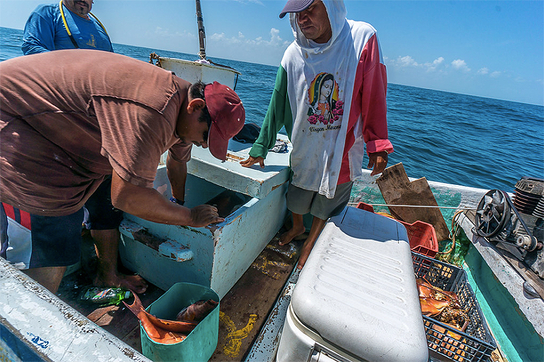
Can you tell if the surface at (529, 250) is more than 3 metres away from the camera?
no
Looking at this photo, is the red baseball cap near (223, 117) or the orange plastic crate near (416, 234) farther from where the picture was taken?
orange plastic crate
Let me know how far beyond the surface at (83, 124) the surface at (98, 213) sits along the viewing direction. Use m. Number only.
0.34
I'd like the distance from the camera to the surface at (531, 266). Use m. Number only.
1.48
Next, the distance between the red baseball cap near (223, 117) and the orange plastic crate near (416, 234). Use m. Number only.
1.60
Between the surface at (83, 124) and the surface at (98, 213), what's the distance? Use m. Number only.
0.48
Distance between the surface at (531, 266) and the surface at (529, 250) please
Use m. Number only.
0.08
